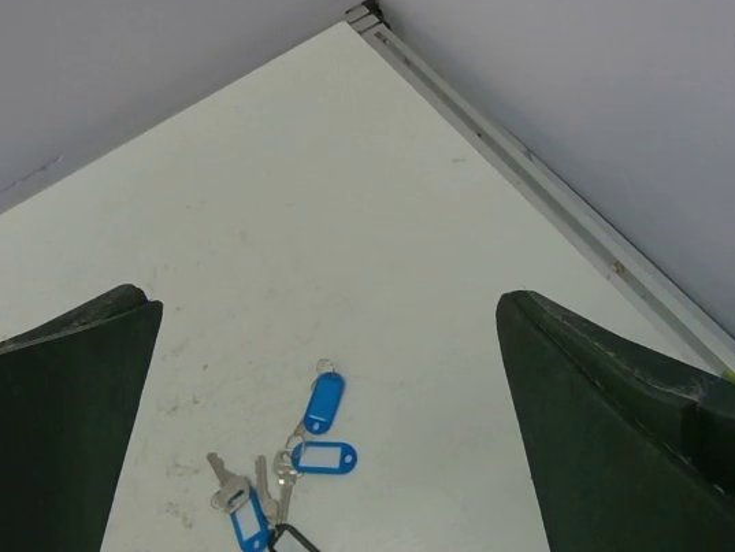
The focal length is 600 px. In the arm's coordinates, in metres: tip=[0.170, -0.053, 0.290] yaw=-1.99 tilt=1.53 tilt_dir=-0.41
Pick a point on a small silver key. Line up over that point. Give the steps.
Small silver key: pixel (231, 496)
Going straight down, the gripper lands at: (467, 523)
Gap right in the image ≈ -0.164 m
Gap up in the image ≈ 0.027 m
Image right, in the arm's axes = (cos(yaw), sin(yaw)) = (cos(-1.99), sin(-1.99)) = (-0.407, -0.913)
Image up, in the arm's axes = (-sin(yaw), cos(yaw)) = (0.913, -0.407)
Move = gap right * image right + gap up * image up = -0.164 * (-0.407, -0.913) + 0.027 * (0.913, -0.407) = (0.091, 0.139) m
New position = tip + move = (0.170, -0.053) + (0.091, 0.139) = (0.261, 0.086) m
Length of the move = sqrt(0.091^2 + 0.139^2) = 0.166 m
Lined up before moving (within 0.02 m)? 0.166 >= 0.02, so no
